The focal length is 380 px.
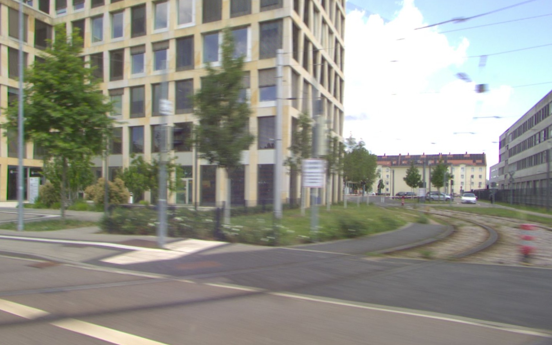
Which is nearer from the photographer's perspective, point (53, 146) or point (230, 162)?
point (230, 162)

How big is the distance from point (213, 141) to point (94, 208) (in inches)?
519

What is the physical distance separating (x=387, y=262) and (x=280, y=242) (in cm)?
312

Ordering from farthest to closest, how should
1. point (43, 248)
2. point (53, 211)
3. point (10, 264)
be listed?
1. point (53, 211)
2. point (43, 248)
3. point (10, 264)

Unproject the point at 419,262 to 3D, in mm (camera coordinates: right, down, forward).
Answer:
(3054, 1860, 8357)

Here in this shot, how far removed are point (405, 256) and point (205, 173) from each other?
2594 centimetres

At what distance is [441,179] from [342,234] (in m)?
50.0

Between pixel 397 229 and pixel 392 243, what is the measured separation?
4.27 meters

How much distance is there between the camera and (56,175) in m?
24.7

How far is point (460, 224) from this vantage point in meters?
19.2

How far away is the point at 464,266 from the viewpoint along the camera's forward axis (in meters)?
8.02

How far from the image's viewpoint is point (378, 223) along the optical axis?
1442cm

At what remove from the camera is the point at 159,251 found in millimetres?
8182

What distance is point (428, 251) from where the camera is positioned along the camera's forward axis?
31.1 feet

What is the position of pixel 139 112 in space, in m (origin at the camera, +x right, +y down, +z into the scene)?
(-13.18, -5.54, 36.52)

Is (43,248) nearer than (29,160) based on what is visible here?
Yes

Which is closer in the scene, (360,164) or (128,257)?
(128,257)

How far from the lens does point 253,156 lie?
31.5 m

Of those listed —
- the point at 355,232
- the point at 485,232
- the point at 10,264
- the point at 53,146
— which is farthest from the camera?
the point at 485,232

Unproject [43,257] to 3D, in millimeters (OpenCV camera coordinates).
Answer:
(-4669, 1631, 7347)

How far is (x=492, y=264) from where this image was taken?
835 centimetres

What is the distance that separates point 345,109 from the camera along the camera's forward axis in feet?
161

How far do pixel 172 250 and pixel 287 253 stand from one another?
260cm
